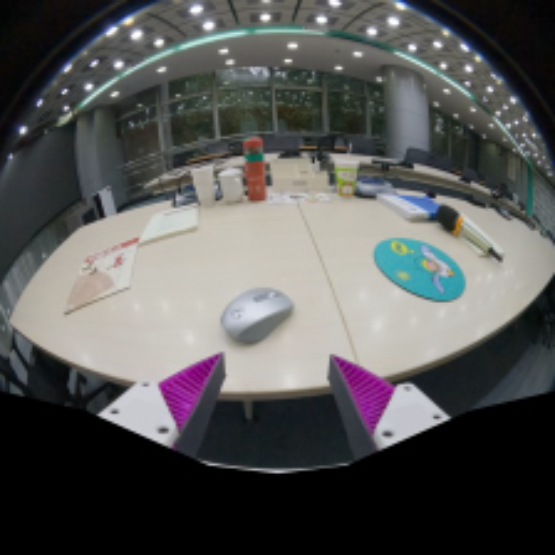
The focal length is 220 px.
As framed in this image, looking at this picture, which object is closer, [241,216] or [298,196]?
[241,216]

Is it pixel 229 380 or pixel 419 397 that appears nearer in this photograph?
pixel 419 397

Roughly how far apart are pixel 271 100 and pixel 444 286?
5584 mm

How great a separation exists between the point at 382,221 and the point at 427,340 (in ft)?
1.333

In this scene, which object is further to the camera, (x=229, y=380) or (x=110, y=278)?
(x=110, y=278)

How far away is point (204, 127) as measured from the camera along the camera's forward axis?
403.2cm

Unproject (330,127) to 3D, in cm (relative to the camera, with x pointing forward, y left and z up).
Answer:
(447.8, -136.0, 383.7)

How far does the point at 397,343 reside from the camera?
0.239 m

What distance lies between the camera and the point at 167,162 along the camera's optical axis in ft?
13.646

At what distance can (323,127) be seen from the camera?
14.654ft

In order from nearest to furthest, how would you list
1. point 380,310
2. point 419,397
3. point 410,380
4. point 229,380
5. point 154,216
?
point 419,397 < point 229,380 < point 380,310 < point 154,216 < point 410,380

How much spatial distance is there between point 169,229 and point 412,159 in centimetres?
399.7

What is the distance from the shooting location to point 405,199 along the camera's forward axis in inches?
26.18

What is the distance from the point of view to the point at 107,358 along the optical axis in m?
0.226

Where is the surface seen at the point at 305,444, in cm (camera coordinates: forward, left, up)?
(72.9, -12.3, -73.8)

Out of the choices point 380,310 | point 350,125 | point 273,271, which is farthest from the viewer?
point 350,125

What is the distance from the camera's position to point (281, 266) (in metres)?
0.390

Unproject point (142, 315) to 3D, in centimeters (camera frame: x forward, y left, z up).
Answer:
(30.0, 22.1, -6.4)

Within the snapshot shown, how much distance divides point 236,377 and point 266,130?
18.232 ft

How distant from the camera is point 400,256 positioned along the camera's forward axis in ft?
1.296

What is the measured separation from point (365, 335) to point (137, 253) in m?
0.542

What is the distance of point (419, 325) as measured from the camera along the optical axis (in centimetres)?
25.5

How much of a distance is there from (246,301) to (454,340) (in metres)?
0.305
